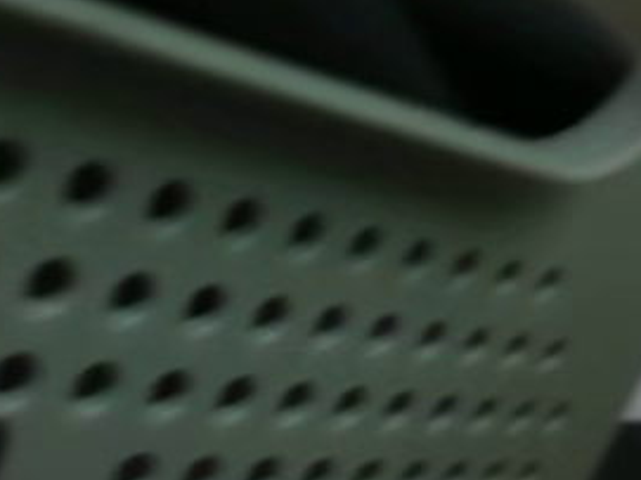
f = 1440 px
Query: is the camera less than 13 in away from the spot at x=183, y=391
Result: Yes.
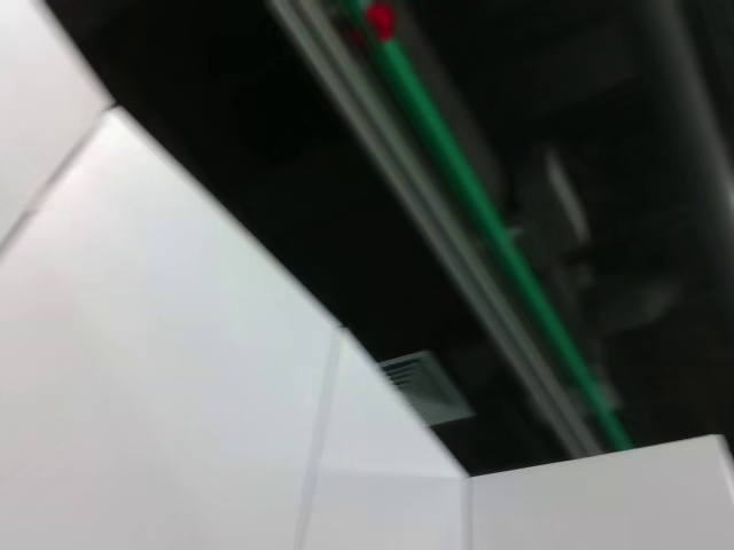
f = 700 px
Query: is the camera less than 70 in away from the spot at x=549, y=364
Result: No.
